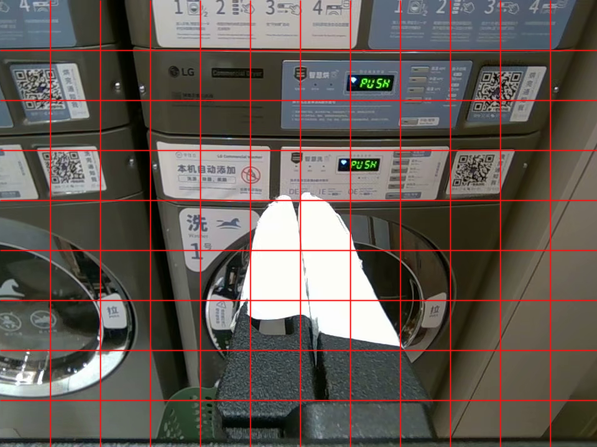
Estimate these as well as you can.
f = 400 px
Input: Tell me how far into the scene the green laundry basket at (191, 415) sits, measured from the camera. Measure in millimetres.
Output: 1053 millimetres
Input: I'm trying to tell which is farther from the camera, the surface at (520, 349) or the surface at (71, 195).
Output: The surface at (520, 349)
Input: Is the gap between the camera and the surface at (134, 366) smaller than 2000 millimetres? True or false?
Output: True
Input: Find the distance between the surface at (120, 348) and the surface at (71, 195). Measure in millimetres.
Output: 417 millimetres
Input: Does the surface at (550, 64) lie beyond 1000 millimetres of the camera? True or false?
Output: False
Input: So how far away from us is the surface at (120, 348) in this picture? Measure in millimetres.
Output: 926 millimetres
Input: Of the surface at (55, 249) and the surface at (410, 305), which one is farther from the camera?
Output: The surface at (410, 305)
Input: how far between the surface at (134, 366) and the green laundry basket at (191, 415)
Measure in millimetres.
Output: 214 millimetres
